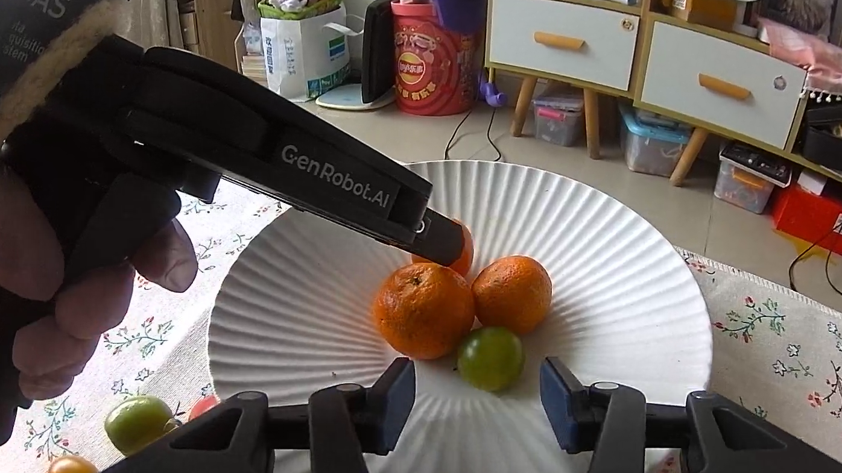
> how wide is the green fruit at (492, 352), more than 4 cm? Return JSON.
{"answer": false}
